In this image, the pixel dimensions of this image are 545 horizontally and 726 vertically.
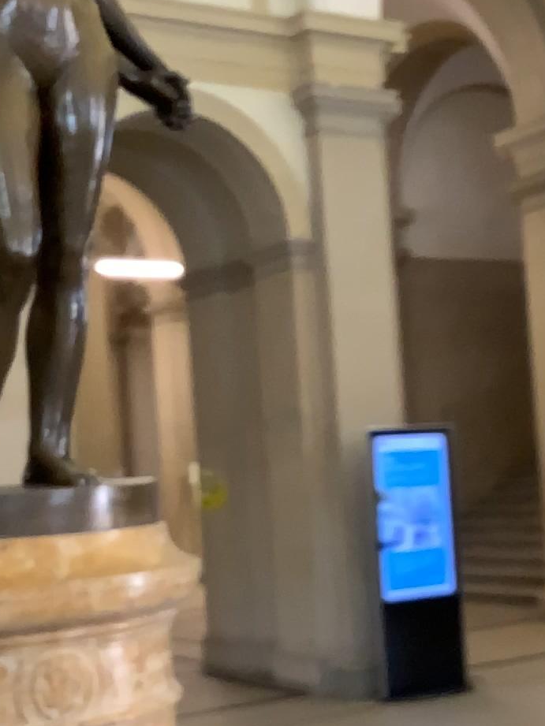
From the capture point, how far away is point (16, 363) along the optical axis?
1.53 m

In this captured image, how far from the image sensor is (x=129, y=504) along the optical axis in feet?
4.97

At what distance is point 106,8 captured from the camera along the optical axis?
5.46 feet

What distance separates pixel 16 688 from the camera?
55.7 inches

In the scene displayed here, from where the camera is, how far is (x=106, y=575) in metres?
1.45

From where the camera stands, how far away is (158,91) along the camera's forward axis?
176 centimetres
